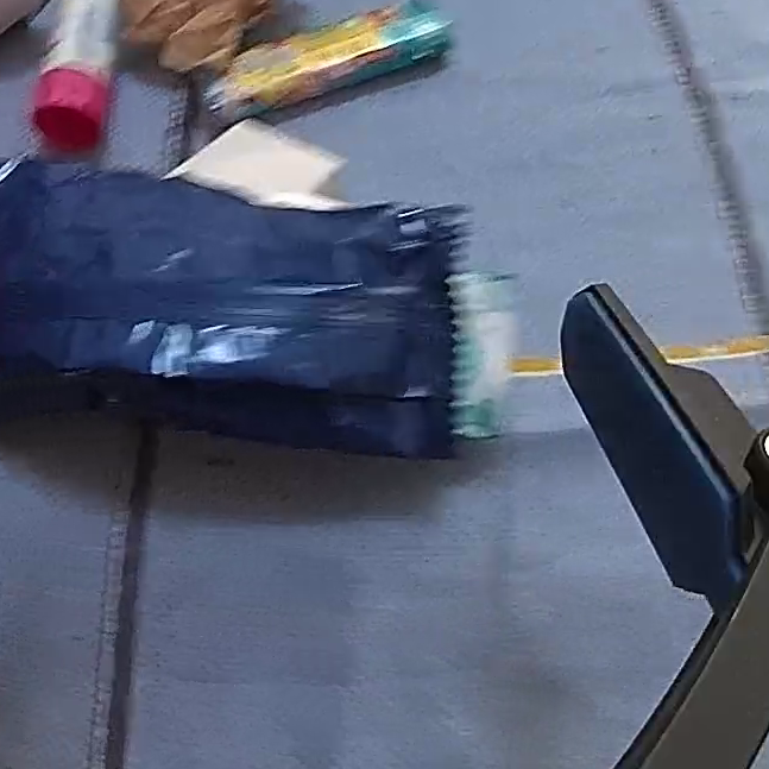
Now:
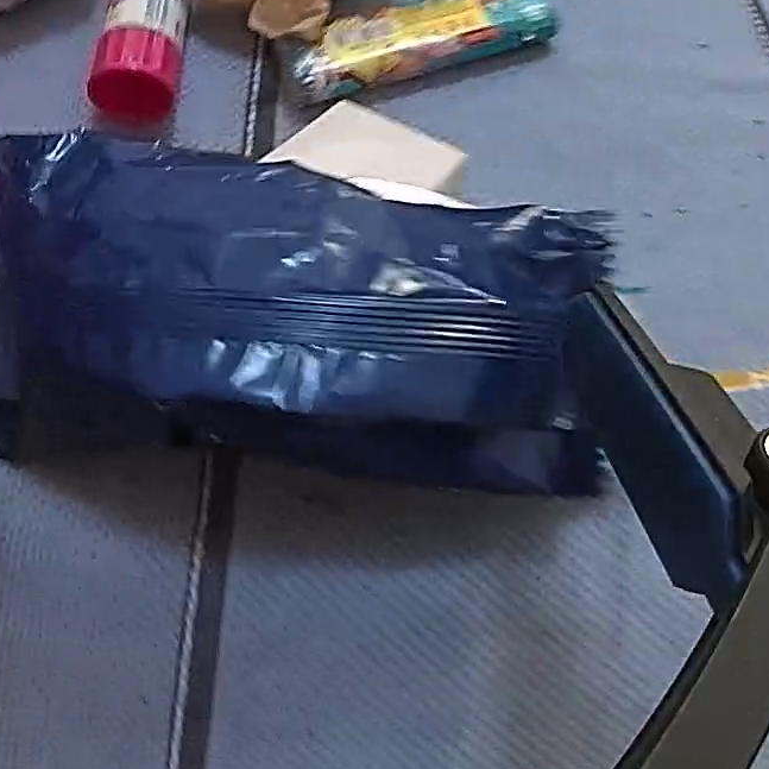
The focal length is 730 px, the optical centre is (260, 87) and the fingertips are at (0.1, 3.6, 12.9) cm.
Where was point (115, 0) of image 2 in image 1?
[53, 45]
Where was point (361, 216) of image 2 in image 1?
[242, 220]
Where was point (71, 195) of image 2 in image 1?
[10, 213]
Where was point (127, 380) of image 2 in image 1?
[57, 365]
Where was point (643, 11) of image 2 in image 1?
[544, 20]
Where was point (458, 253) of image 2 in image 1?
[323, 248]
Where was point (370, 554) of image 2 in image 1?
[264, 511]
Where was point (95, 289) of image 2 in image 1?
[31, 290]
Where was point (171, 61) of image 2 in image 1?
[99, 95]
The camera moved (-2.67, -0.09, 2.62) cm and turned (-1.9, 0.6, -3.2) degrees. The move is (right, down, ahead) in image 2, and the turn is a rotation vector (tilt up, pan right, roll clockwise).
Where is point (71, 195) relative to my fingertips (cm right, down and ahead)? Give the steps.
Match in image 1: (10, 213)
Lens distortion: too large to triangulate
Depth by eye ≈ 14.2 cm
Right of the camera ≈ -3.8 cm
Down from the camera ≈ 2.2 cm
Offset = (right, down, depth) − fingertips = (-3.8, 2.2, 14.2) − (0.1, 3.6, 12.9) = (-3.9, -1.4, 1.3) cm
Would closing now pinch that exact spot? no
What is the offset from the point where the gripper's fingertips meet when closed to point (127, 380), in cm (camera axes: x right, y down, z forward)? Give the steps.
Match in image 1: (57, 365)
Lens distortion: too large to triangulate
Depth by eye ≈ 11.1 cm
Right of the camera ≈ -2.2 cm
Down from the camera ≈ 4.8 cm
Offset = (right, down, depth) − fingertips = (-2.2, 4.8, 11.1) − (0.1, 3.6, 12.9) = (-2.3, 1.2, -1.8) cm
Would closing now pinch that exact spot? maybe
